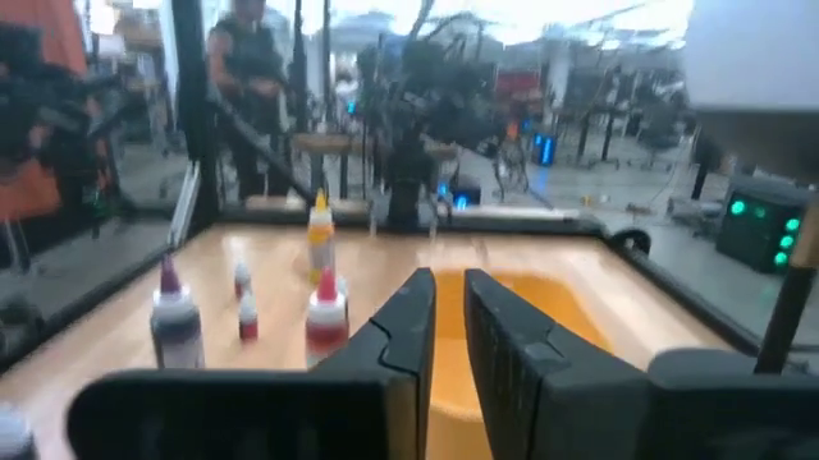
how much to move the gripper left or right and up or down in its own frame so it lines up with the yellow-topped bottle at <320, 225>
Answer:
12.3 cm left / 12.8 cm down.
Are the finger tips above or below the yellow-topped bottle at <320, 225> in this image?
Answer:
Below.
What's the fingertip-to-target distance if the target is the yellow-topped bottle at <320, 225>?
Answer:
About 43.9 cm.
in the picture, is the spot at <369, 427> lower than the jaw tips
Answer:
Yes.
